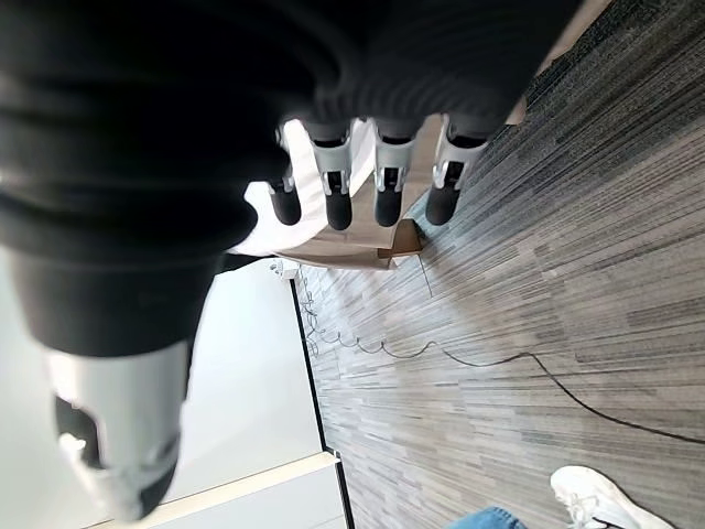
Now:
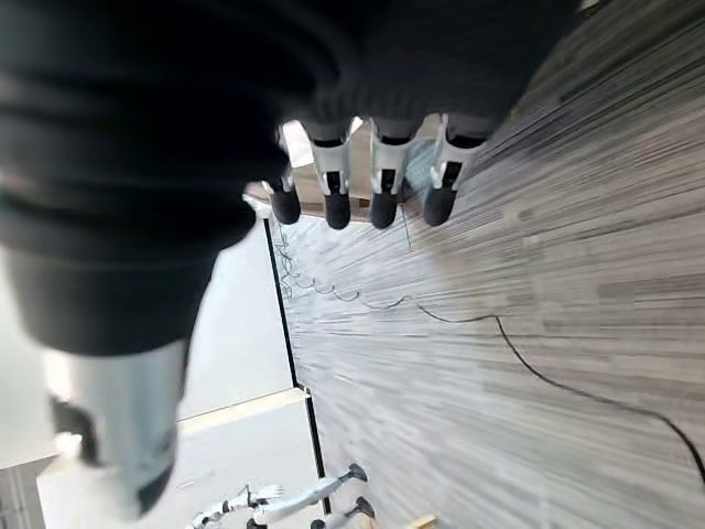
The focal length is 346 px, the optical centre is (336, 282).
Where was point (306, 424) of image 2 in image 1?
[338, 493]
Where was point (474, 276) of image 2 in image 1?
[498, 315]
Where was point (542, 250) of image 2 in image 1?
[563, 283]
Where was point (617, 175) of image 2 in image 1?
[626, 203]
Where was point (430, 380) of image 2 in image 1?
[465, 433]
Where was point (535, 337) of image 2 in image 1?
[572, 375]
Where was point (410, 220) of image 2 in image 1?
[428, 267]
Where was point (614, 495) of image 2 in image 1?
out of view
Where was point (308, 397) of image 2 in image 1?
[339, 461]
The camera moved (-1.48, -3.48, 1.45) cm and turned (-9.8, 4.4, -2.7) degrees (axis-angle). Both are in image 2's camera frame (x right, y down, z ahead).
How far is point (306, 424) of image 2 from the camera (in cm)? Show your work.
In image 1: (338, 493)
Lens distortion: small
Without the rotation = (338, 493) rotated by (9.8, -4.4, 2.7) degrees = (304, 419)
Shift in y = 419 - 424 = -5 px, too small to triangulate
Estimated depth: about 234.9 cm
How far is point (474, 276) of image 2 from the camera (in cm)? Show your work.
In image 1: (498, 315)
Lens distortion: small
Without the rotation = (498, 315) rotated by (9.8, -4.4, 2.7) degrees = (466, 262)
Shift in y = 262 - 276 = -14 px
Pixels from centre = 262 - 282 = -20 px
Depth = (focal length * move down - pixels from centre * move ahead) / shift = (346 * (-3.48) - (-20) * 1.45) / (-14) = (-1204.08 - (-29)) / (-14) = -1175.08 / (-14) = 83.9 cm
